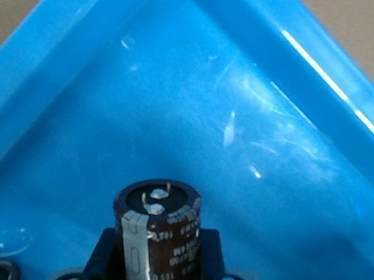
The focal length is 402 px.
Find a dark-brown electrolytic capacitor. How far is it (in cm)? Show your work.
Pixel: (162, 271)
Edges: (122, 256), (199, 256)
Size in the image = 199 - 122 = 77 px
True size ~ 2.6 cm
Depth = focal length * true size / size in the image = 402 * 2.6 / 77 = 13.6 cm
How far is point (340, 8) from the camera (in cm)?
16.8
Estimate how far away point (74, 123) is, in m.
0.168
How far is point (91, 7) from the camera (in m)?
0.131
